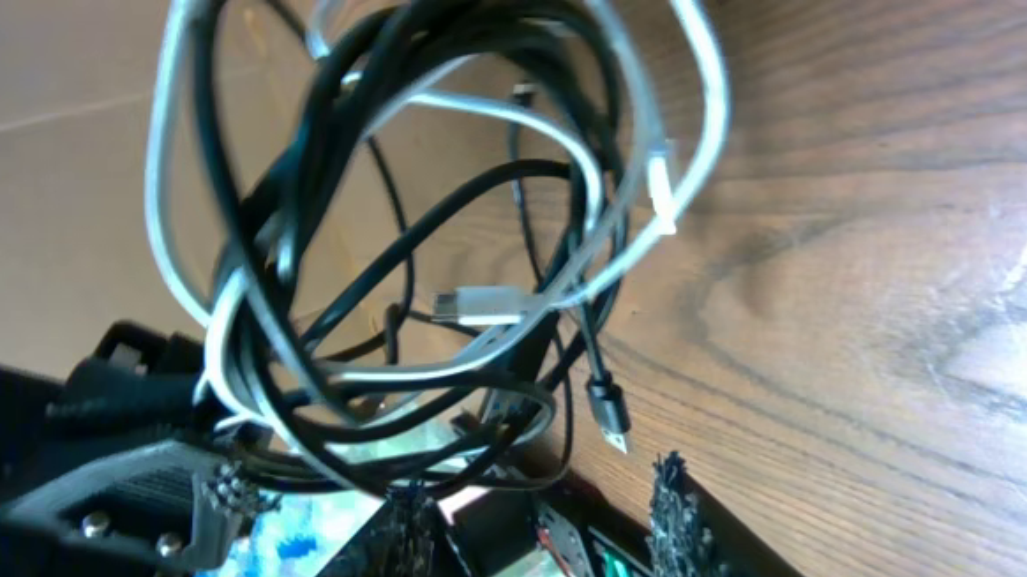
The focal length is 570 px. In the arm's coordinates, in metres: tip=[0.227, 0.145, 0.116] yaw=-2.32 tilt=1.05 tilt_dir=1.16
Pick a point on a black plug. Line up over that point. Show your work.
Black plug: pixel (604, 390)
Going straight down, the gripper lands at: (955, 278)
Gap right in the image ~ -0.054 m
Gap up in the image ~ -0.058 m
Image right, in the arm's axes = (cos(yaw), sin(yaw)) = (cos(-2.32), sin(-2.32)) = (-0.681, -0.732)
Image up, in the arm's axes = (-sin(yaw), cos(yaw)) = (0.732, -0.681)
Move = gap right * image right + gap up * image up = -0.054 * (-0.681, -0.732) + (-0.058) * (0.732, -0.681) = (-0.006, 0.079) m
Target = tip + move = (0.227, 0.145) + (-0.006, 0.079) = (0.221, 0.224) m
Length of the move = sqrt((-0.006)**2 + 0.079**2) = 0.079 m
Lined up before the move (within 0.02 m)? 0.079 >= 0.02, so no
